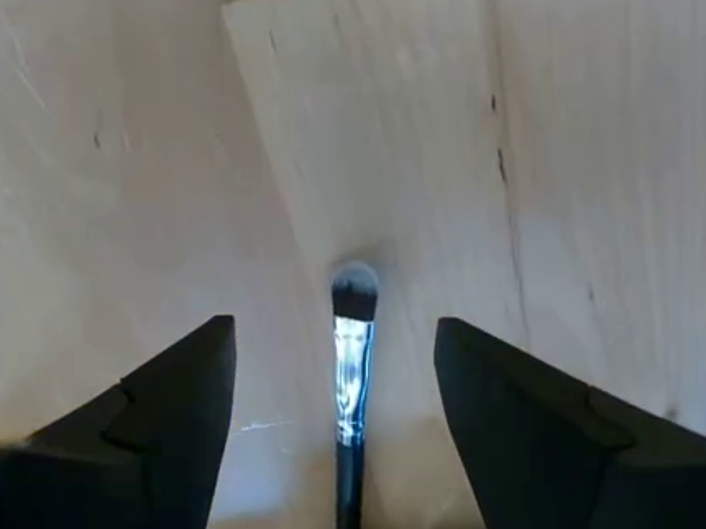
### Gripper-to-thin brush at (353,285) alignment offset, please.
Right by 0.4 cm, up by 0.5 cm

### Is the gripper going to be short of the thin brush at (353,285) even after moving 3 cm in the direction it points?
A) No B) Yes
A) No

